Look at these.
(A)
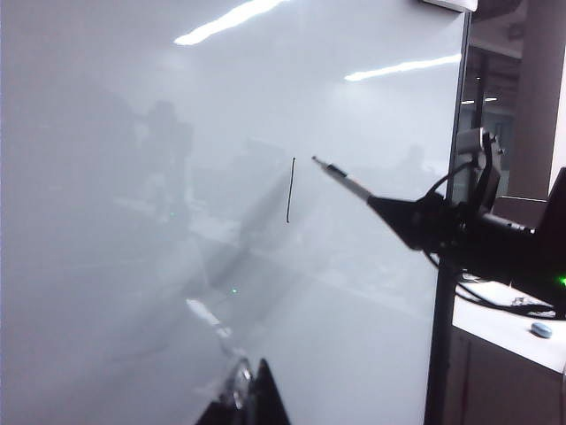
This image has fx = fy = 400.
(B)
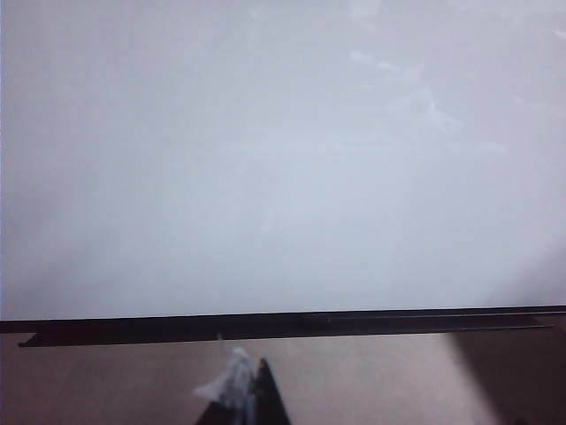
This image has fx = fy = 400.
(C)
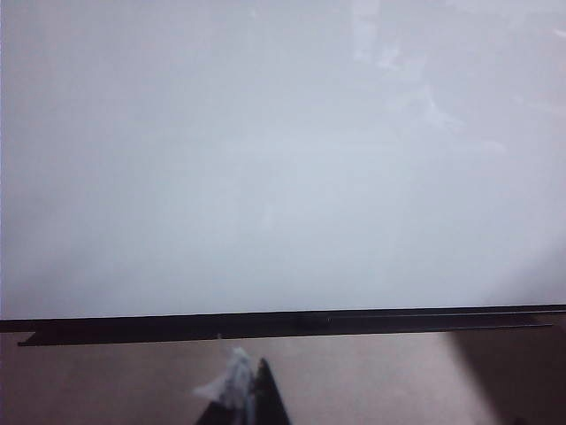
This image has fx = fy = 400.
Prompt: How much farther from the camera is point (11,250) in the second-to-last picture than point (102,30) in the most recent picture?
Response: 0.077 meters

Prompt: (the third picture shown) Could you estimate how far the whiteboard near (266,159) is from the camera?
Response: ~0.392 meters

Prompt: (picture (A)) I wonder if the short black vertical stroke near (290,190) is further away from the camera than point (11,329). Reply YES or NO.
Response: YES

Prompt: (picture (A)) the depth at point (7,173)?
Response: ~0.348 meters

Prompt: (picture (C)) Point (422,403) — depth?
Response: ~0.376 meters

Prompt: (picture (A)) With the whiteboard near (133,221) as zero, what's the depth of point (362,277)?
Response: ~0.200 meters

